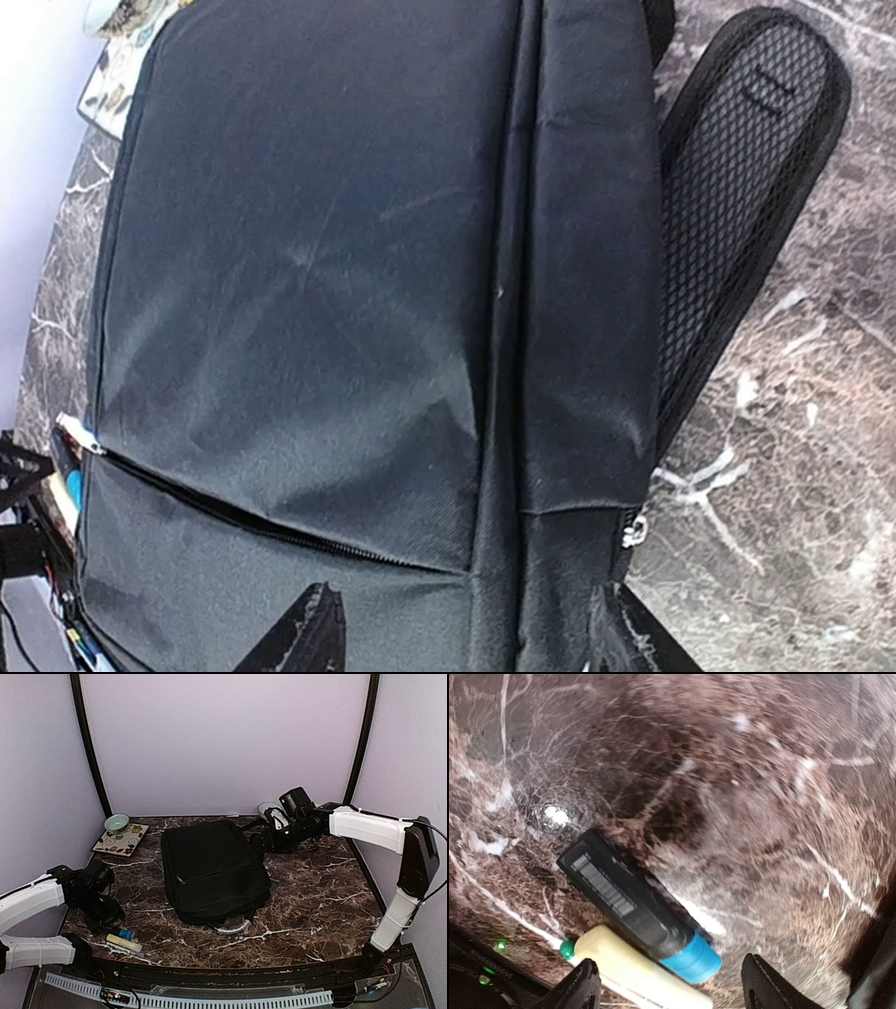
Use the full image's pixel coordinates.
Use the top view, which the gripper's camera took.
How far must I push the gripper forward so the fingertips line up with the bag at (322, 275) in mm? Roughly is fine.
The bag at (322, 275) lies ahead of the gripper tips, along the gripper axis, by 102 millimeters.

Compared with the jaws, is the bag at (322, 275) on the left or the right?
Measured against the claw, the bag at (322, 275) lies left.

